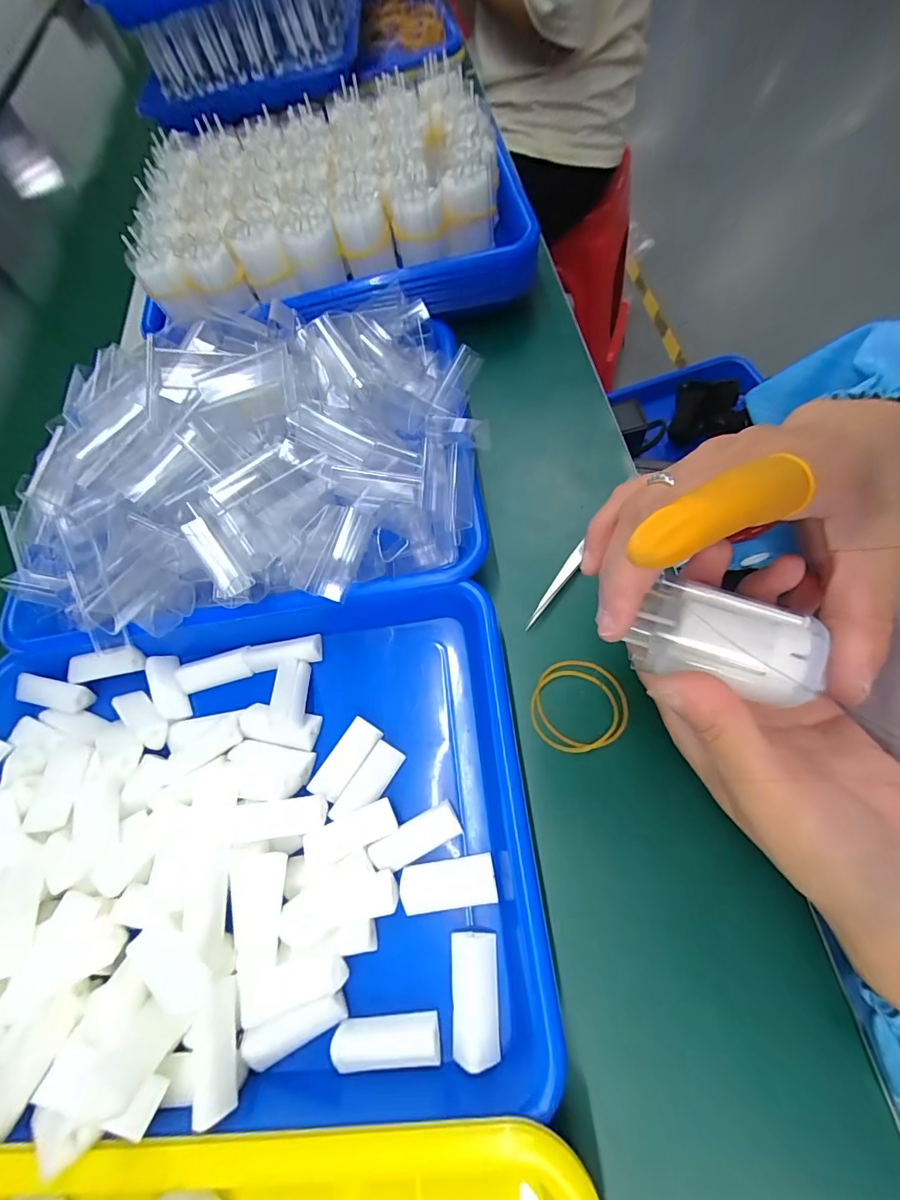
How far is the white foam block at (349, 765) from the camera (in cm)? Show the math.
Edge pixels: (371, 723), (319, 795)
Actual size ≈ 5.0 cm
Size in the image = √((371 − 319)² + (795 − 723)²) = 89 px
Focal length ≈ 450 px
Depth = focal length × actual size ÷ size in the image = 450 × 5.0 ÷ 89 = 25.3 cm
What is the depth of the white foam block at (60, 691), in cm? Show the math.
Edge pixels: (16, 686), (92, 703)
Actual size ≈ 5.1 cm
Size in the image = √((92 − 16)² + (703 − 686)²) = 78 px
Depth = focal length × actual size ÷ size in the image = 450 × 5.1 ÷ 78 = 29.4 cm
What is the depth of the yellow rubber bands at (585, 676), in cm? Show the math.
Edge pixels: (530, 707), (628, 707)
Actual size ≈ 5.6 cm
Size in the image = 628 − 530 = 98 px
Depth = focal length × actual size ÷ size in the image = 450 × 5.6 ÷ 98 = 25.7 cm
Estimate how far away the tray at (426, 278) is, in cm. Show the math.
Edge pixels: (138, 258), (517, 175)
Actual size ≈ 33.6 cm
Size in the image = √((517 − 138)² + (258 − 175)²) = 388 px
Depth = focal length × actual size ÷ size in the image = 450 × 33.6 ÷ 388 = 39.0 cm
